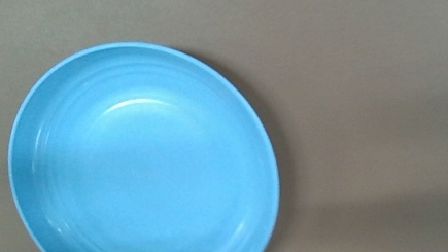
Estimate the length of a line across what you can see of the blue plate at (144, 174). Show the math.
Real size ≈ 19.7 cm
Opposite edges: (16, 118), (272, 230)
Size in pixels = √((272 - 16)² + (230 - 118)²) = 279 px
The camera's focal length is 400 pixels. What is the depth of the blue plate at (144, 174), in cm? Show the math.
Depth = focal length × real size / size in pixels = 400 × 19.7 / 279 = 28.2 cm
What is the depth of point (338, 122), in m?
0.278
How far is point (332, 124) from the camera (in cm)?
27.9
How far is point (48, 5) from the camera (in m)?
0.280
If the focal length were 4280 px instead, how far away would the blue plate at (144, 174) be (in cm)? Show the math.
Depth = focal length × real size / size in pixels = 4280 × 19.7 / 279 = 302.2 cm
